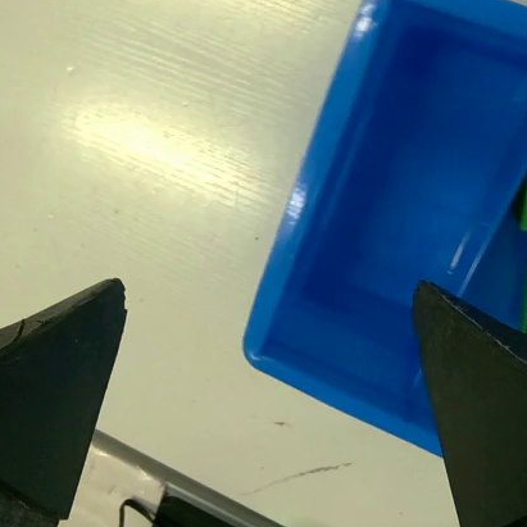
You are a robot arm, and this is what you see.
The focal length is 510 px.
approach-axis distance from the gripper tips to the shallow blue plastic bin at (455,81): 0.158 metres
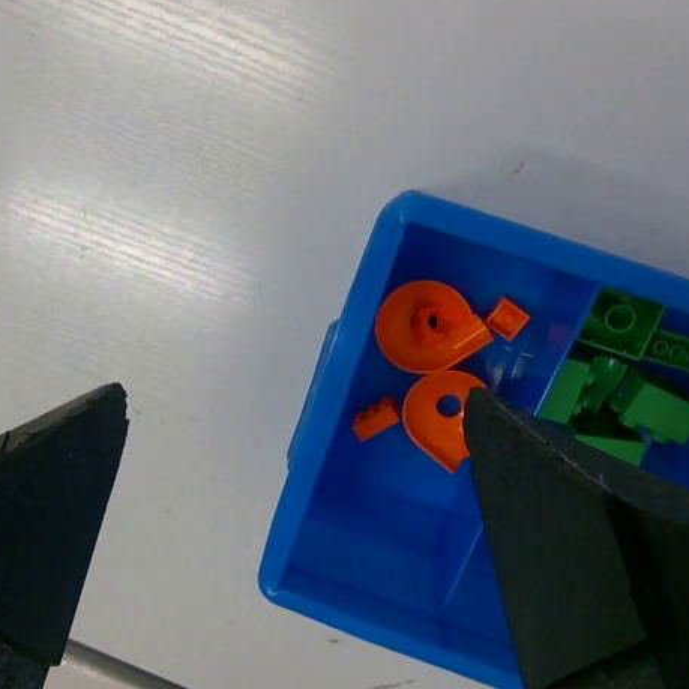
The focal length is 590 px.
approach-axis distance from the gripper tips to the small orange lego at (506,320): 0.108 metres
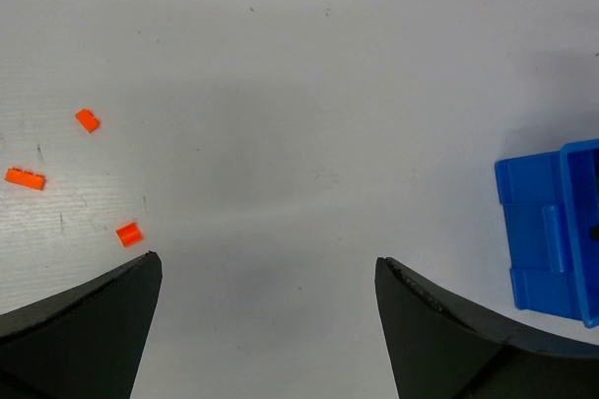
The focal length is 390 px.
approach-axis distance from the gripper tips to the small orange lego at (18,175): 0.122 metres
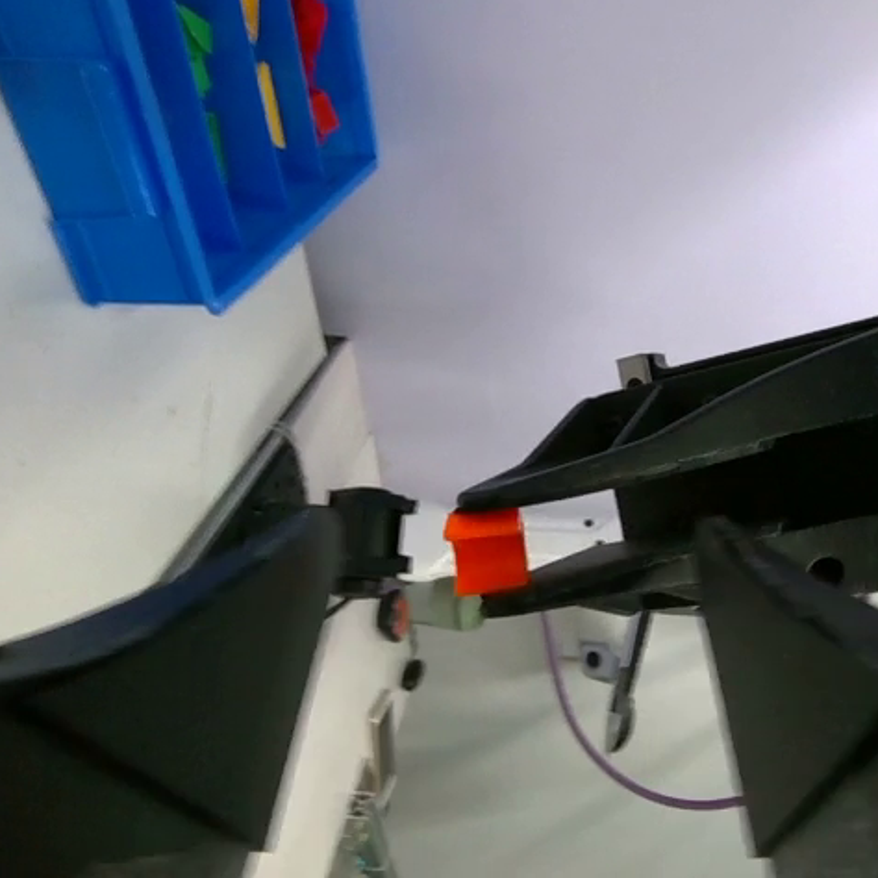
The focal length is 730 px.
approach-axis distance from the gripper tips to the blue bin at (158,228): 0.256 metres
